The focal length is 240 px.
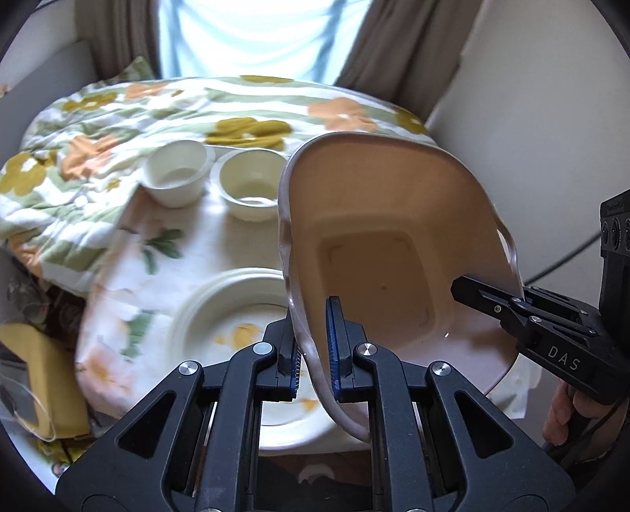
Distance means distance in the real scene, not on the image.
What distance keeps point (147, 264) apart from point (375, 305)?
0.894 feet

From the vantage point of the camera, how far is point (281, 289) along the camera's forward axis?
24.2 cm

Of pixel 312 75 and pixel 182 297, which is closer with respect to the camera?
pixel 182 297

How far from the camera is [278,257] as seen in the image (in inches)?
11.93

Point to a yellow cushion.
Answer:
(43, 378)

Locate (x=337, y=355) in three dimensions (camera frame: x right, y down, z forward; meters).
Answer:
(0.008, 0.039, 0.077)

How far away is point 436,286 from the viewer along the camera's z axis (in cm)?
16.3

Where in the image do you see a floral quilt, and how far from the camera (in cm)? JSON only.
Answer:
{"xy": [244, 106], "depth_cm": 79.8}

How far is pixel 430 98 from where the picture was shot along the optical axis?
108.1 cm

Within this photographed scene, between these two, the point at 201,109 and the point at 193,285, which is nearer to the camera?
the point at 193,285

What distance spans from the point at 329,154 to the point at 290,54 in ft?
4.648

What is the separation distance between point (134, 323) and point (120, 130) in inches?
31.75

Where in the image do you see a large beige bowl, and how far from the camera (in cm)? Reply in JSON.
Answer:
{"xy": [386, 221], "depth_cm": 16.4}

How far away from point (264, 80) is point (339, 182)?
1.082 meters

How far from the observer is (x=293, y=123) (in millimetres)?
789

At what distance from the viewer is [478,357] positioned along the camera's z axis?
116mm

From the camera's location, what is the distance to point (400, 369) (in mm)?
66

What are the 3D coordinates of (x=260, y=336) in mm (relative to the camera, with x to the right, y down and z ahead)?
(-55, 95, 227)

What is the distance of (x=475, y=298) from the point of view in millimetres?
135

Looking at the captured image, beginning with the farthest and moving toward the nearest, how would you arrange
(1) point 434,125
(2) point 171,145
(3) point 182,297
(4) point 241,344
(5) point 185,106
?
(1) point 434,125, (5) point 185,106, (2) point 171,145, (3) point 182,297, (4) point 241,344
